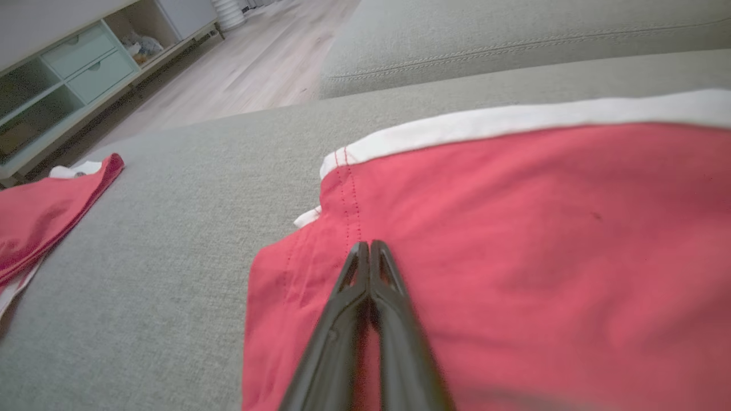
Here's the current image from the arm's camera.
1. How far apart are point (219, 393) and point (84, 133) in real space, point to point?
A) 2.570 metres
B) 4.226 metres
C) 6.951 metres
A
2. Depth reading at point (262, 73)?
A) 0.781 metres
B) 1.551 metres
B
3. Range to point (221, 146)?
A) 0.622 metres
B) 0.395 metres
C) 0.250 metres
D) 0.159 metres
C
